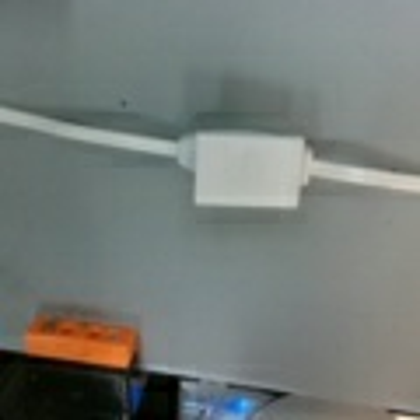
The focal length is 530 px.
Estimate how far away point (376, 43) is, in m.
0.213
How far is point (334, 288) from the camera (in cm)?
26.2
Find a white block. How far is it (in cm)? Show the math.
Position in the image: (239, 169)
Edges: (197, 171), (302, 171)
Size in the image = 302 − 197 = 105 px
Physical size ≈ 4.3 cm
Depth = focal length × physical size ÷ size in the image = 530 × 4.3 ÷ 105 = 21.7 cm
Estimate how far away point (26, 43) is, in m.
0.234
